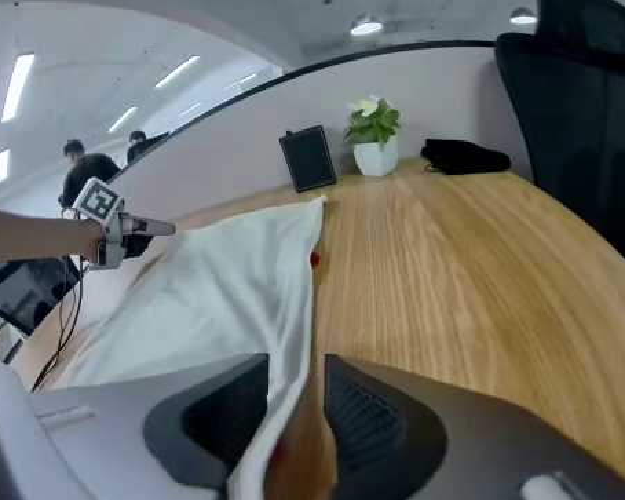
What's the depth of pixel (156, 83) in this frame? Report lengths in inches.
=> Approximately 134.3 inches
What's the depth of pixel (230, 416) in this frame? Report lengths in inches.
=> Approximately 2.8 inches
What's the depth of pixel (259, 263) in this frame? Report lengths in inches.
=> Approximately 9.7 inches
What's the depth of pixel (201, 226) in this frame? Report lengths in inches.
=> Approximately 18.4 inches
